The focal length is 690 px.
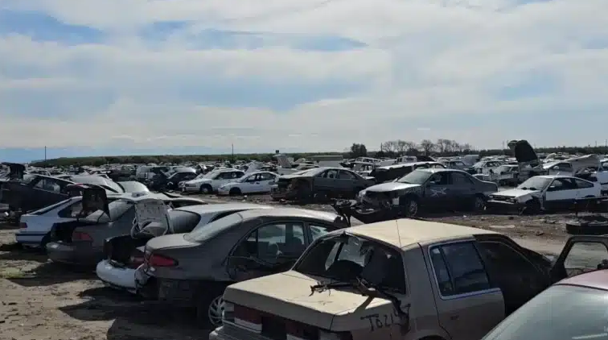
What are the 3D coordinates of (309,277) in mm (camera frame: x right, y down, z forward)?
(48, 995, 6430)

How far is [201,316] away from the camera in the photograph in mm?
8422

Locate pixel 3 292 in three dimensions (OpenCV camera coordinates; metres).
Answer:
(-4.90, 2.00, 11.36)

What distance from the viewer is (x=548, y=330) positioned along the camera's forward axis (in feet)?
12.5

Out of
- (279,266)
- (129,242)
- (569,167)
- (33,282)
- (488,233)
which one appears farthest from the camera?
(569,167)

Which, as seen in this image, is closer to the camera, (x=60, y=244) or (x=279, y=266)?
(x=279, y=266)

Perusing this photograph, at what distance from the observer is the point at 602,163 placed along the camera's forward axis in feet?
93.3

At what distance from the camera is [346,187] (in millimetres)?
30865

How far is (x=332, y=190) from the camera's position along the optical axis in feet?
100

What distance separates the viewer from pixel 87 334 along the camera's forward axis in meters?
8.49

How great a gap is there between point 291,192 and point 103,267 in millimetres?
20250

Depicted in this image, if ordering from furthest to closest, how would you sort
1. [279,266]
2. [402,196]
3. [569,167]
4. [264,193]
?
[264,193]
[569,167]
[402,196]
[279,266]

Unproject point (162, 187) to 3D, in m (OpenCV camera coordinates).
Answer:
(-9.24, 1.13, 45.24)

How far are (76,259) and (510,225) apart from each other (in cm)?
1322

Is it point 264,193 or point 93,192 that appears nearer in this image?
point 93,192

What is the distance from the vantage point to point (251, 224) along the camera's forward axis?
857 cm

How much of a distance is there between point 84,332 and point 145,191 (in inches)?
504

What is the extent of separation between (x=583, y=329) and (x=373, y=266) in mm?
2522

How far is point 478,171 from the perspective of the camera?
133 ft

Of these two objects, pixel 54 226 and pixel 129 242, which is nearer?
pixel 129 242

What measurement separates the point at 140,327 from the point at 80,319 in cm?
107

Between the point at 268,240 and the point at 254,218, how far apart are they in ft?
1.05

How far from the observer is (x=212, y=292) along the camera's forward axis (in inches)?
328
